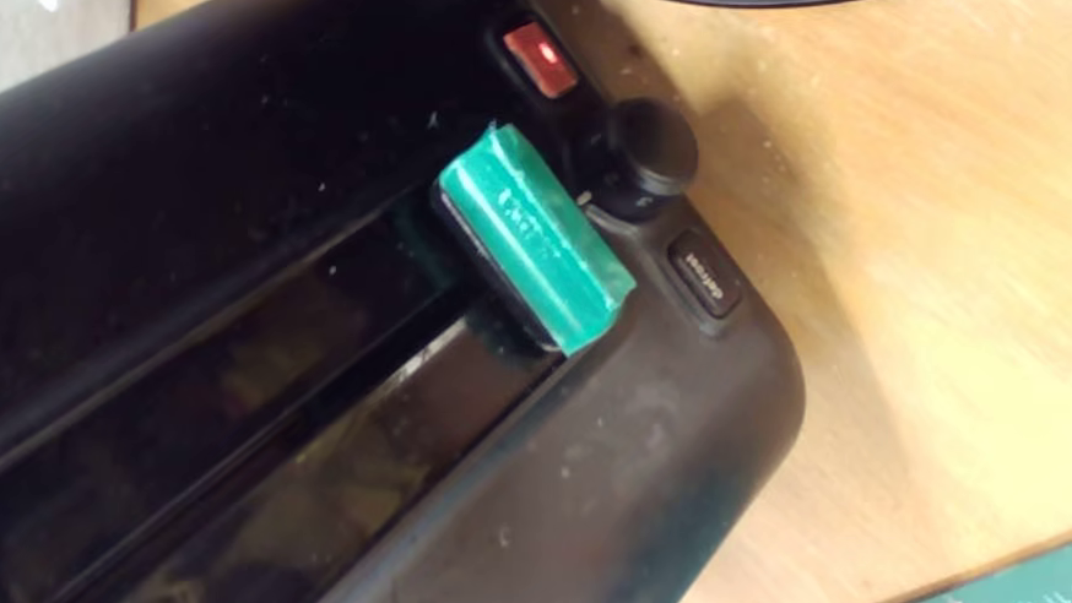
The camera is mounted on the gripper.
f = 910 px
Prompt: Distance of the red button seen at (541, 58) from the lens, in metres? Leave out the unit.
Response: 0.290

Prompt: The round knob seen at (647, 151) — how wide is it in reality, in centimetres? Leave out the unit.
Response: 3.5

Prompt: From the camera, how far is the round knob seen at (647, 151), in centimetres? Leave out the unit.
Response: 27.5

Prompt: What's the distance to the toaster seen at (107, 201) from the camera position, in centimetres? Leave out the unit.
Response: 20.5

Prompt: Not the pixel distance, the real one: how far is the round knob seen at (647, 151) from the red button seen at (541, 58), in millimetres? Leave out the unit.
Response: 47

